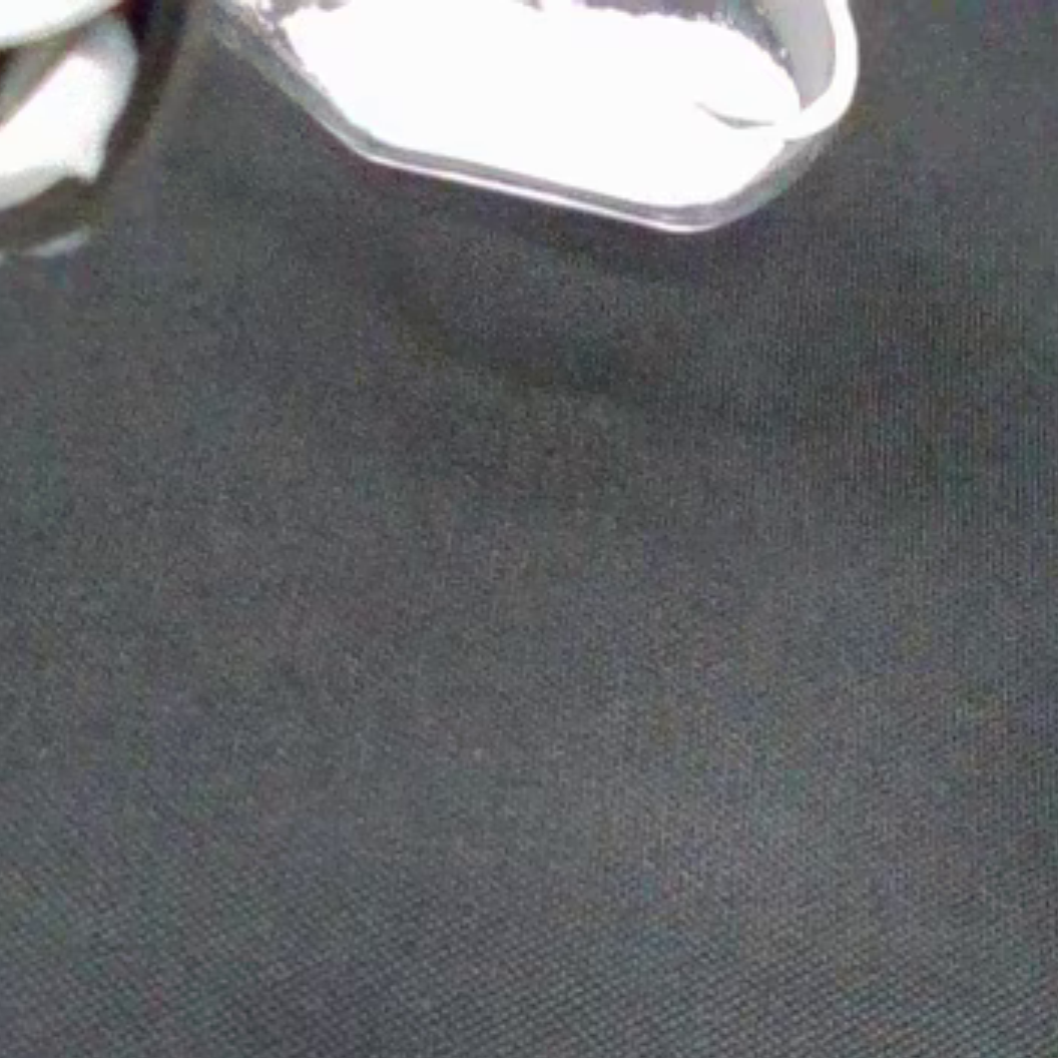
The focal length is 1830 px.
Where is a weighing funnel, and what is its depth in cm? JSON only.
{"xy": [572, 94], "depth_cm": 18.7}
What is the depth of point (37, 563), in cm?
16.5
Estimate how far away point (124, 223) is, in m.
0.18
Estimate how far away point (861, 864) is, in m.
0.16
